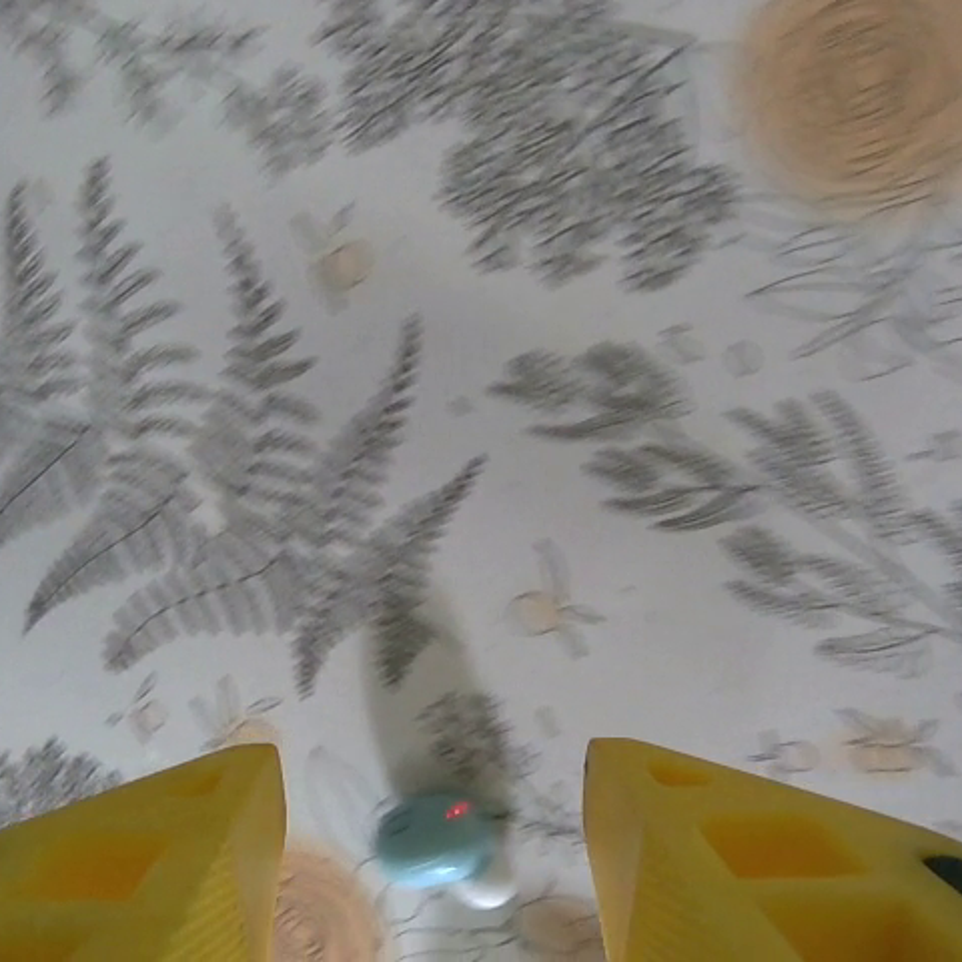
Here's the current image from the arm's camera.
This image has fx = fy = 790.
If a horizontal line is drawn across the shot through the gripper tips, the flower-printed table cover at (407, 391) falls above it.
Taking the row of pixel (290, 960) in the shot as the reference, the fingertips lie above it.
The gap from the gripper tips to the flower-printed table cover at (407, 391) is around 7.5 centimetres.
